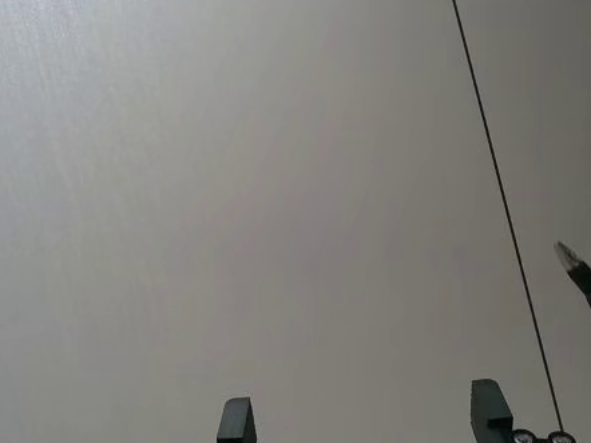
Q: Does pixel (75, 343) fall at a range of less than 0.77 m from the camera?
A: Yes
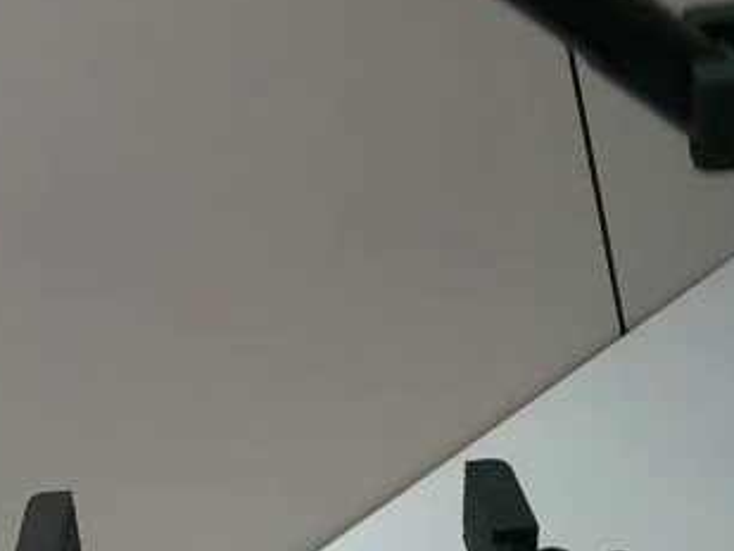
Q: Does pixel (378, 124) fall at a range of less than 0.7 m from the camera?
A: Yes
